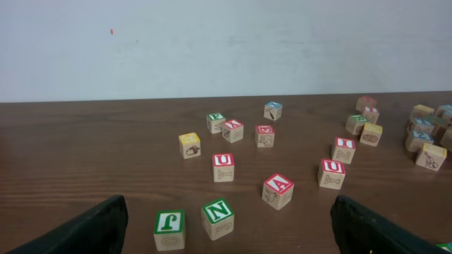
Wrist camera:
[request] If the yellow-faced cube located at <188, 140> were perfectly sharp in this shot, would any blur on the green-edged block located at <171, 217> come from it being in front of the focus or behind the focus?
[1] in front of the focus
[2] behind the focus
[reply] [1]
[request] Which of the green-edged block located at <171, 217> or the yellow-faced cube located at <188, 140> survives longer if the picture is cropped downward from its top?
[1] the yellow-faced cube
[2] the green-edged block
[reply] [2]
